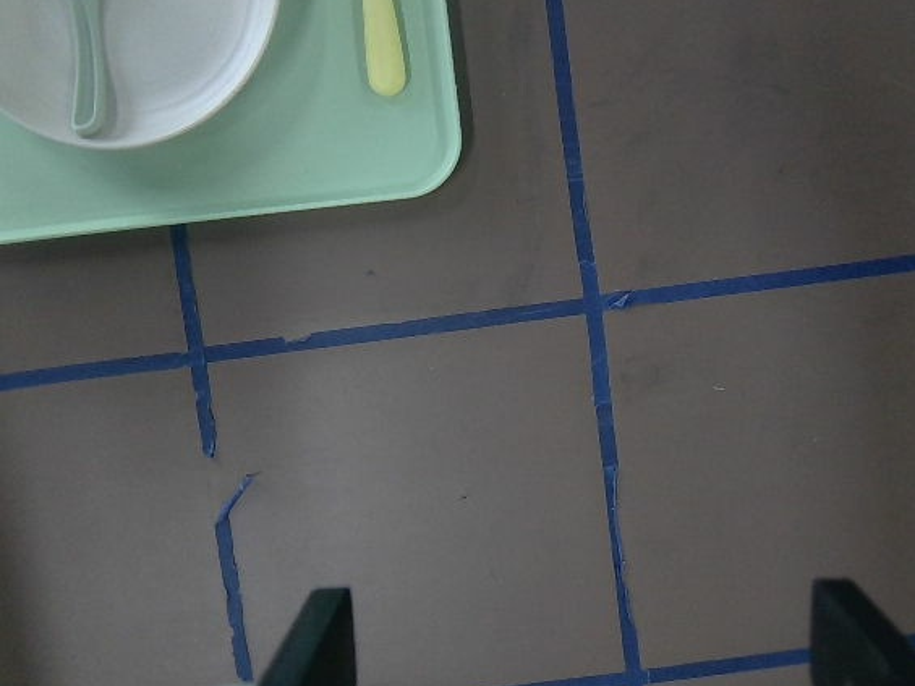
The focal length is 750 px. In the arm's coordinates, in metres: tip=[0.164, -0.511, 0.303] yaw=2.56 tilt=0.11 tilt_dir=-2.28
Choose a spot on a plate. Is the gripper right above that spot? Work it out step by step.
Plate: at (188, 4)
Going straight down, the gripper lands at: (539, 423)
Error right in the image ≈ -0.203 m
Error up in the image ≈ 0.258 m
Image right, in the arm's axes = (cos(yaw), sin(yaw)) = (cos(2.56), sin(2.56)) = (-0.836, 0.549)
Image up, in the arm's axes = (-sin(yaw), cos(yaw)) = (-0.549, -0.836)
Move = error right × image right + error up × image up = -0.203 × (-0.836, 0.549) + 0.258 × (-0.549, -0.836) = (0.028, -0.327) m
Goal = tip + move = (0.164, -0.511) + (0.028, -0.327) = (0.192, -0.838) m
Length of the move = √(0.028² + (-0.327)²) = 0.328 m
Lined up (within 0.02 m)? 0.328 ≥ 0.02, so no
